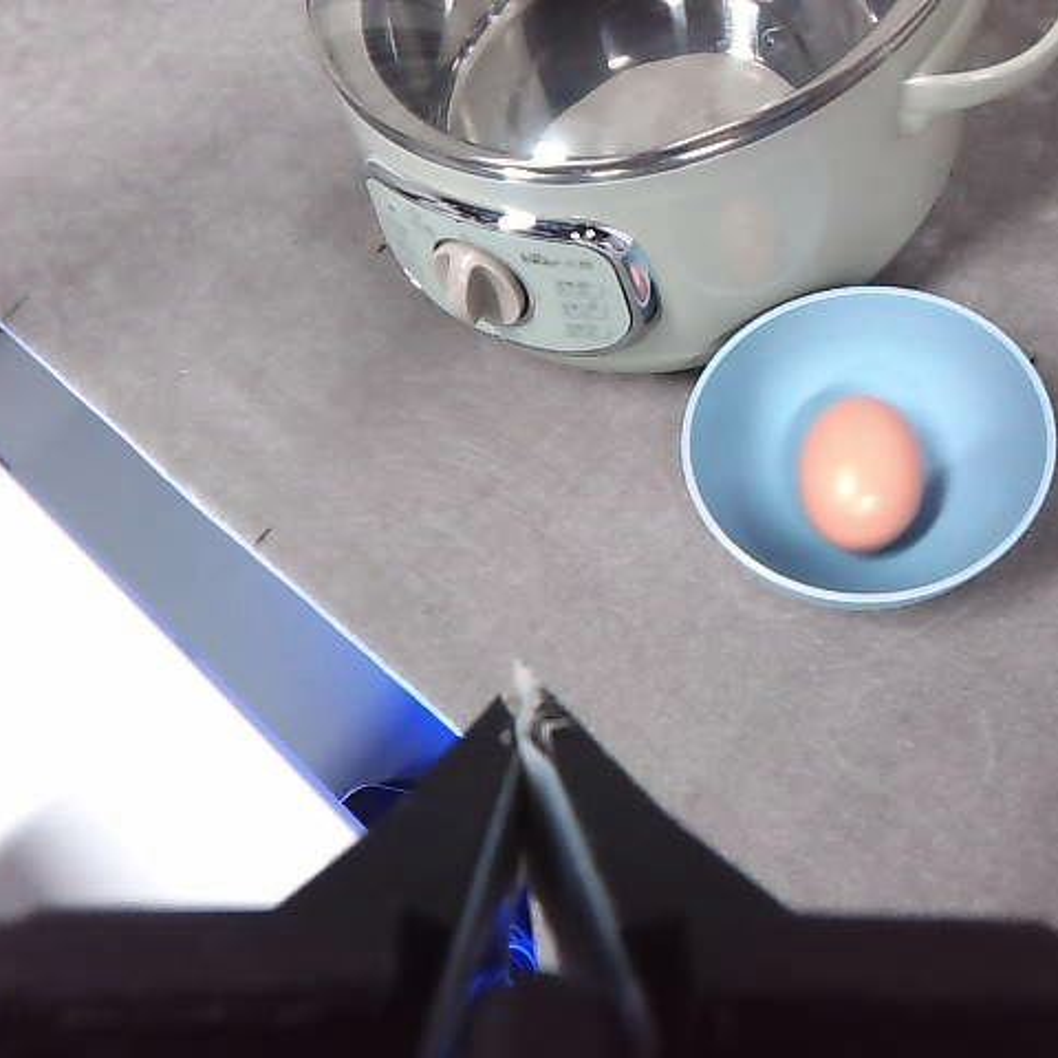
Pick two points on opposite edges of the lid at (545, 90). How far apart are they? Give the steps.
Actual size ≈ 16.9 cm
Edges: (340, 90), (845, 90)
Size in the image = 845 - 340 = 505 px
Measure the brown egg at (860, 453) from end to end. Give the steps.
Actual size ≈ 5.6 cm
Edges: (860, 397), (860, 549)
Size in the image = 549 - 397 = 152 px
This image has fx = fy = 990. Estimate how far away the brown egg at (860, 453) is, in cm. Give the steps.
Distance = focal length × actual size / size in the image = 990 × 5.6 / 152 = 36.5 cm
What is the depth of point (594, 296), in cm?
34.6
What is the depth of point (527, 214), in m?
0.327
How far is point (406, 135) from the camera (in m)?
0.335
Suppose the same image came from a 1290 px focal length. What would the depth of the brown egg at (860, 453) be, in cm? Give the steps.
Distance = focal length × actual size / size in the image = 1290 × 5.6 / 152 = 47.5 cm
